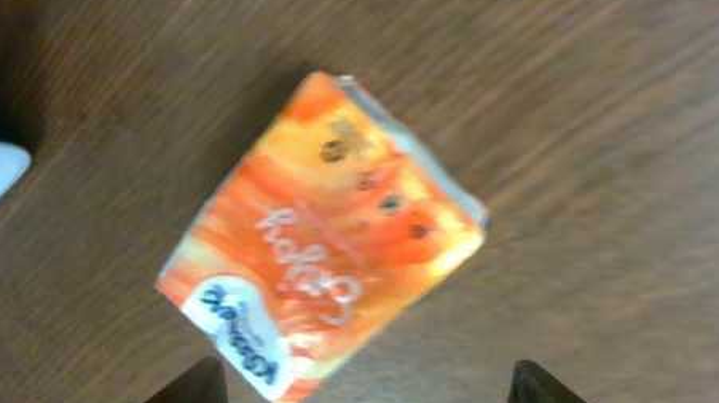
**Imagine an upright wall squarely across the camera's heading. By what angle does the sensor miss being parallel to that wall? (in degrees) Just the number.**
66

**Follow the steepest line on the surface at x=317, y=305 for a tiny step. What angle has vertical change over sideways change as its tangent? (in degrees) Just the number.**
2

